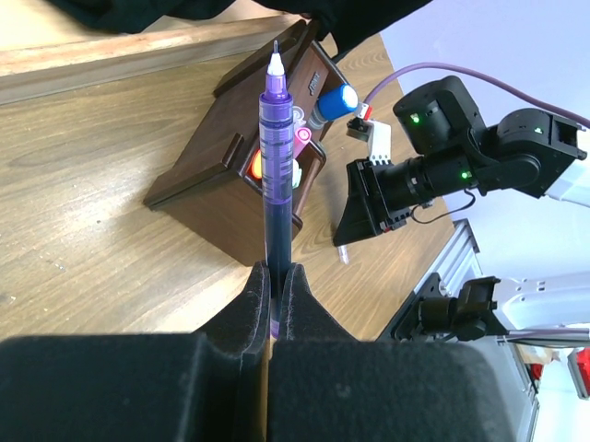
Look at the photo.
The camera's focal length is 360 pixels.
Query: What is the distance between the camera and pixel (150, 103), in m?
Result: 0.370 meters
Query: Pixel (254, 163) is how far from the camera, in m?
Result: 0.266 meters
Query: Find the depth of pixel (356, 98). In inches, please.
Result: 13.9 inches
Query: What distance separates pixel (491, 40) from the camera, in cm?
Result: 65.1 centimeters
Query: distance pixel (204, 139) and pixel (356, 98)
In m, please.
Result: 0.154 meters
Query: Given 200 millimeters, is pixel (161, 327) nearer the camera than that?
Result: nope
